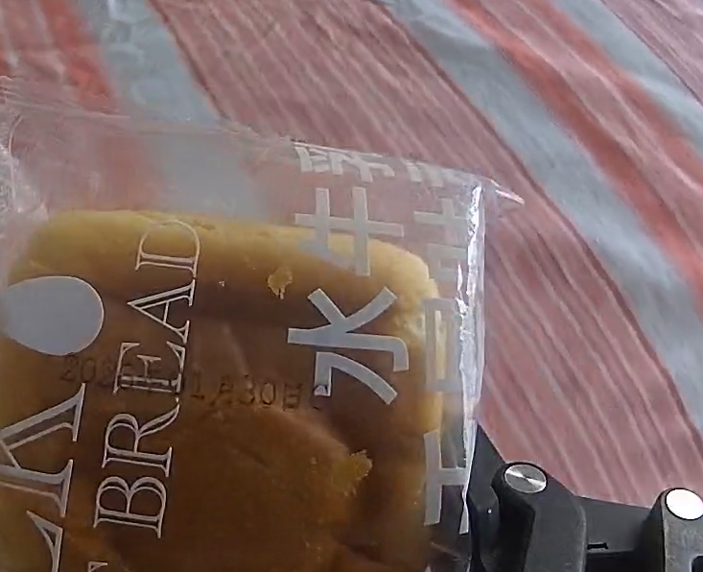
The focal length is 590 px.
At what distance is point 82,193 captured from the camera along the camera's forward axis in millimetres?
93

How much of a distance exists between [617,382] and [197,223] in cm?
13.6

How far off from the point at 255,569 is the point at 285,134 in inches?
5.68

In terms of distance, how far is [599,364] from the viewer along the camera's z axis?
0.552 ft

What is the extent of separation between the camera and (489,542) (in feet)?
0.264

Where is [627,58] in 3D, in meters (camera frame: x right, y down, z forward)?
(0.127, -0.092, 0.228)

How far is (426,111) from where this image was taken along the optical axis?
201 millimetres

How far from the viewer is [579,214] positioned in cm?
19.0

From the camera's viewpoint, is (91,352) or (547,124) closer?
(91,352)

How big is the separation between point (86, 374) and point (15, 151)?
4.7 cm

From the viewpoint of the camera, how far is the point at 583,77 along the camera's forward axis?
0.218 m

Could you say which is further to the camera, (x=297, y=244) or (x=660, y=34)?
(x=660, y=34)

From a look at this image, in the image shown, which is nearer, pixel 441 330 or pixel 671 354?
pixel 441 330

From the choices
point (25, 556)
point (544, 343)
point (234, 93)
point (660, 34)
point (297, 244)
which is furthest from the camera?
point (660, 34)

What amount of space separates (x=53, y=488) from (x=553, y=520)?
0.232 ft

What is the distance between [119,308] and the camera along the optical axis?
0.280 feet

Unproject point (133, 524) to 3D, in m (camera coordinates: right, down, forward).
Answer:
(-0.028, 0.034, 0.074)

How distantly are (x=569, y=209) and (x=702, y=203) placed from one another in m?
0.065

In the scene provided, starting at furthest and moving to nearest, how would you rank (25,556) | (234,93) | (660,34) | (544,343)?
(660,34)
(234,93)
(544,343)
(25,556)

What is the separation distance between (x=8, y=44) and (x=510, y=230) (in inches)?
8.05

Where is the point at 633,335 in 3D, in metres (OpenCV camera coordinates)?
(0.091, 0.018, 0.174)

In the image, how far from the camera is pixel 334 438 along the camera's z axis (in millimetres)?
85

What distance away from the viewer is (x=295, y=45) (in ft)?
0.682
